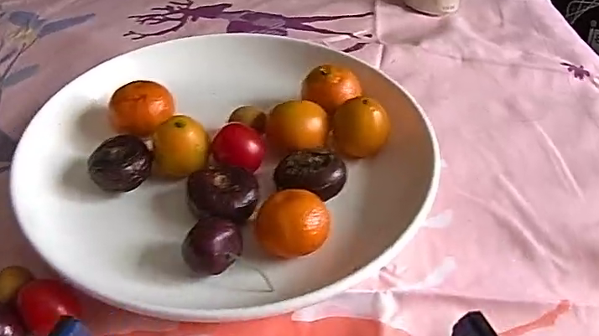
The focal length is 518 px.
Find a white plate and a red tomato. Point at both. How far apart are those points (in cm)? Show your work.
White plate: pixel (64, 222), depth ~ 27.6 cm
Red tomato: pixel (238, 146), depth ~ 29.9 cm
Offset across the image ~ 10.8 cm
Depth offset = 29.9 - 27.6 = 2.3 cm
Straight-line distance = sqrt(offset across the image**2 + depth offset**2) = sqrt(10.8**2 + 2.3**2) = 11.0 cm
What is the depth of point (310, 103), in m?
0.318
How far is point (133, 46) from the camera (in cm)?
43.9
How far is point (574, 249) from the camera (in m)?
0.268
